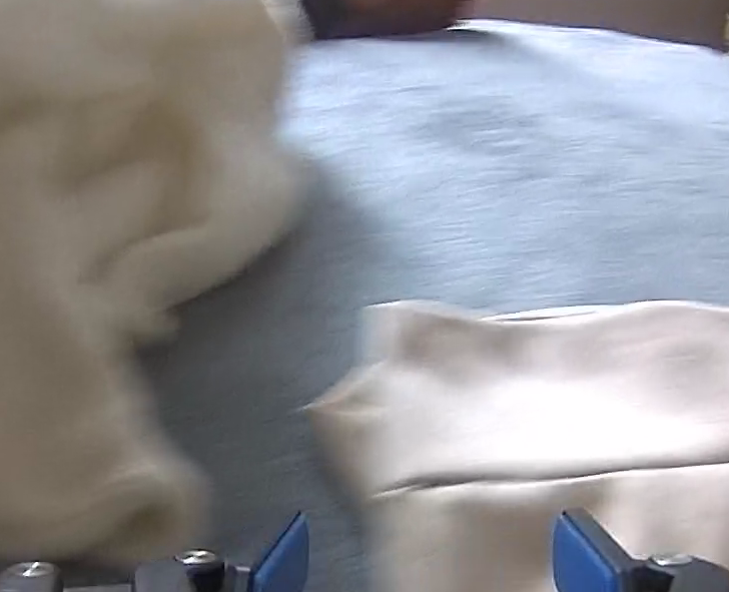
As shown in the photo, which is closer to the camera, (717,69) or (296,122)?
(296,122)

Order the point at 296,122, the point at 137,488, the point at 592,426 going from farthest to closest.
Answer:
the point at 296,122 → the point at 592,426 → the point at 137,488

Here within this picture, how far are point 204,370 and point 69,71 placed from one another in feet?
0.485

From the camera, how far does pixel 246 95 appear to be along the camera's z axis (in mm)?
440

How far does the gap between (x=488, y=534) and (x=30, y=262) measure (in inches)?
7.40

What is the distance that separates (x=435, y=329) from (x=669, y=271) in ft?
0.692

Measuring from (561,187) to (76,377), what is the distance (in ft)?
1.237

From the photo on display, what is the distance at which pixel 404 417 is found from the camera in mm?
269

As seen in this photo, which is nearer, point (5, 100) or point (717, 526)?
point (717, 526)

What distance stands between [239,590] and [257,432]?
7.46 inches

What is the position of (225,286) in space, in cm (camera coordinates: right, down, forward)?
(-7.1, -0.5, 37.7)

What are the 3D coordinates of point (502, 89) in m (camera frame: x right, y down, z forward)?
(0.129, -0.199, 0.691)

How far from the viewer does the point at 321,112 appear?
1.966 ft

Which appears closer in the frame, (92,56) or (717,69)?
(92,56)

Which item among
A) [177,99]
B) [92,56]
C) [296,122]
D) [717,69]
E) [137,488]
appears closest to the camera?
[137,488]

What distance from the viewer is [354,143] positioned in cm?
54.4

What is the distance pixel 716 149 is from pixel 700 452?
47.1cm

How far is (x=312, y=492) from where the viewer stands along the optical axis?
0.271 metres

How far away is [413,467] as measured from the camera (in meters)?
0.250

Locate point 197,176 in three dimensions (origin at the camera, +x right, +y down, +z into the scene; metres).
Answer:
(-0.086, -0.061, 0.375)

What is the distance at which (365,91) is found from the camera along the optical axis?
2.140ft

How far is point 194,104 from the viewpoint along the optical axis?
40.3cm

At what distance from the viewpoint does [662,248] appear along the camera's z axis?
1.510 ft
